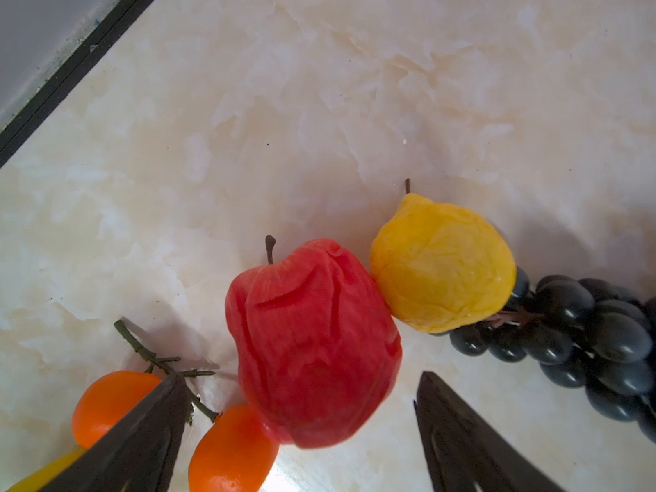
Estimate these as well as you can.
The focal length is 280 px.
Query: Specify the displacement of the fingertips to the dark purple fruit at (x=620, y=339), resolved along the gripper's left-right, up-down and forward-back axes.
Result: 13 centimetres right, 1 centimetre up, 2 centimetres forward
